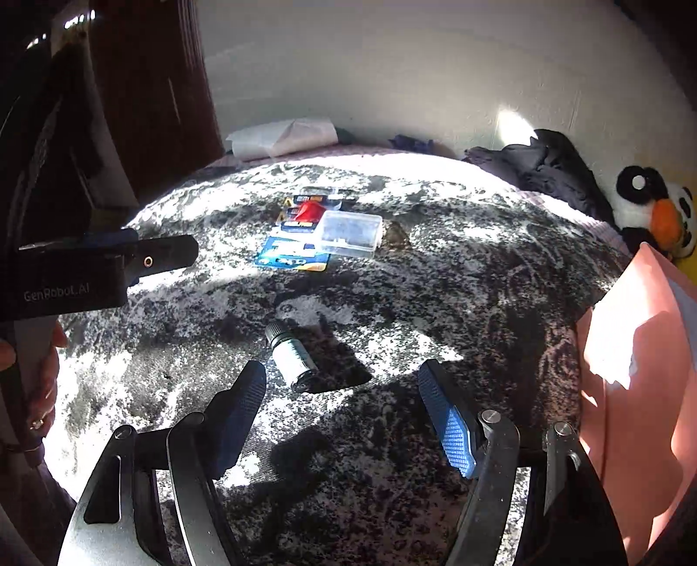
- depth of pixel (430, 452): 15.7 centimeters
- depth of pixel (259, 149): 49.3 centimeters
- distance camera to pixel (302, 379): 18.2 centimeters
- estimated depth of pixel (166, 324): 23.6 centimeters
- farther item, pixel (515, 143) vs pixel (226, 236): Pixel (515, 143)
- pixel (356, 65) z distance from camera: 45.6 centimeters
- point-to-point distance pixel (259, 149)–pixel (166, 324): 42.5 centimeters
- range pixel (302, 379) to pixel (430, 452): 10.6 centimeters
